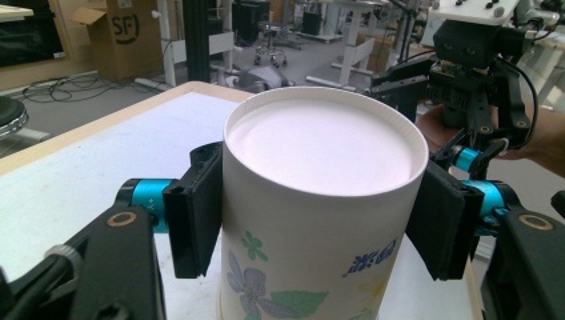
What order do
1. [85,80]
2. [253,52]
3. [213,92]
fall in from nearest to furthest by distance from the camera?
1. [213,92]
2. [85,80]
3. [253,52]

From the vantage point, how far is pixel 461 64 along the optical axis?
22.9 cm

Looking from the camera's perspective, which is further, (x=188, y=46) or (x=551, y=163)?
(x=188, y=46)

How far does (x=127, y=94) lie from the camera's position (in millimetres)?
2143

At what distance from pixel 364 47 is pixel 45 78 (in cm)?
268.8

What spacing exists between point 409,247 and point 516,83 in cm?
17.7

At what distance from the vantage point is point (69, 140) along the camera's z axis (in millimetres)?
406

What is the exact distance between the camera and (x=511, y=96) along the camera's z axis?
20.5cm

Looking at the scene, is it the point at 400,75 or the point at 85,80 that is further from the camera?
the point at 85,80

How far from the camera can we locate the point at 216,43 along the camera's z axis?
241.6cm

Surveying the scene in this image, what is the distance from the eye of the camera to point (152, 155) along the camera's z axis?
397mm

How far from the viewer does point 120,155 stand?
389 mm

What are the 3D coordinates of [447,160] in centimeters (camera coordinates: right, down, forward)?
(11.0, 0.1, 19.2)

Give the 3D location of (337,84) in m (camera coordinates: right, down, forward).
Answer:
(0.510, -0.695, 2.680)

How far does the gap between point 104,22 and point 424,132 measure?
8.159 feet

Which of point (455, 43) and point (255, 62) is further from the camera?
point (255, 62)

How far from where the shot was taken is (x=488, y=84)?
220 millimetres

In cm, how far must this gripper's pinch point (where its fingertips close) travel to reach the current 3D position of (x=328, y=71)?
326.1

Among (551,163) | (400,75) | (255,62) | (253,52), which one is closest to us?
(400,75)

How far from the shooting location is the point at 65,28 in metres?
2.228

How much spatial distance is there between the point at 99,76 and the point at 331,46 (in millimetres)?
3245

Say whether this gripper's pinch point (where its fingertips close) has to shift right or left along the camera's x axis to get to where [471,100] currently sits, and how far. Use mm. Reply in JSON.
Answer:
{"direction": "right", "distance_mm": 134}

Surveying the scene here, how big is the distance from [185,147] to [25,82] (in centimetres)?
250.5

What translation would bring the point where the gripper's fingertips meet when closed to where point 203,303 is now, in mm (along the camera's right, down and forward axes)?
(-73, 107, 116)

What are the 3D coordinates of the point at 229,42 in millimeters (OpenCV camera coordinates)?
(-473, -1053, 2582)

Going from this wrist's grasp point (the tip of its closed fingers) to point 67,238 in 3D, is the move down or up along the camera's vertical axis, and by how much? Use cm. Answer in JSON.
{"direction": "down", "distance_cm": 6.6}

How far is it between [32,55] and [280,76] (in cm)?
185.0
